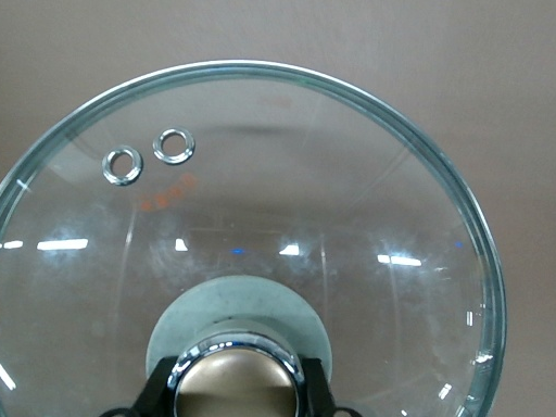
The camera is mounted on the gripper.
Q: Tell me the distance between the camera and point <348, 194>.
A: Approximately 264 mm
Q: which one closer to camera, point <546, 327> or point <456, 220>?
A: Point <456, 220>
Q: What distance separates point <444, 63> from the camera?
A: Approximately 300 mm
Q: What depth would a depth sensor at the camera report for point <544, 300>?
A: Approximately 333 mm
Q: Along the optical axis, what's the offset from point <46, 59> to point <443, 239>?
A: Approximately -53 mm
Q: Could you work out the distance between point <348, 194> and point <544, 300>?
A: Approximately 198 mm
